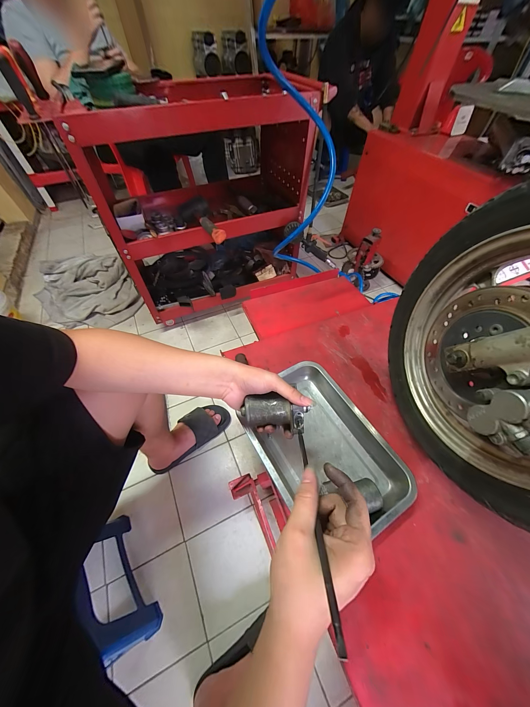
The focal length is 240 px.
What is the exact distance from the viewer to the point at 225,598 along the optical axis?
0.591 meters

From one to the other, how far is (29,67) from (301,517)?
1.139 metres

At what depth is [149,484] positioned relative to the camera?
2.398 ft

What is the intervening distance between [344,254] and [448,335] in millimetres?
1226

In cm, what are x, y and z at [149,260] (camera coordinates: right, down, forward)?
(-60.8, -48.8, 127.9)

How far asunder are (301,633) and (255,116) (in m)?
0.984

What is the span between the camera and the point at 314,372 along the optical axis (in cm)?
54.5

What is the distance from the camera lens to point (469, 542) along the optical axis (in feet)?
1.303

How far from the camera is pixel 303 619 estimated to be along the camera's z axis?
19.0 centimetres

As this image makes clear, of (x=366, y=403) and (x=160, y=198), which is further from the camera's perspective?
(x=160, y=198)

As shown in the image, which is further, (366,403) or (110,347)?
(366,403)

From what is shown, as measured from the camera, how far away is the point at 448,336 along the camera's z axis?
0.370m

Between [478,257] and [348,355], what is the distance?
0.311 metres

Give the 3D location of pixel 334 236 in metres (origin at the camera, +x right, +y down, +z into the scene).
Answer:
(0.435, -0.733, 1.518)

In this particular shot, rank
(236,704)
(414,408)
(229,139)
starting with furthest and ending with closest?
(229,139) > (414,408) > (236,704)

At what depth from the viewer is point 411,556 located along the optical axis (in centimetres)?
38.5

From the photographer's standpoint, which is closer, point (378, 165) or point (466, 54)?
point (378, 165)

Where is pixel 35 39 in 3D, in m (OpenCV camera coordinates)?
(-0.881, -1.207, 0.933)

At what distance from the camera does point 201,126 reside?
61.5 centimetres

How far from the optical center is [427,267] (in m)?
0.434

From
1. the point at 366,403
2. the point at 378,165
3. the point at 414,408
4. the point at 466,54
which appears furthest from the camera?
the point at 466,54

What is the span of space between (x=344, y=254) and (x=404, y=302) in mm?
1090

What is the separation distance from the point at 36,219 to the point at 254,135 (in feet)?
5.833
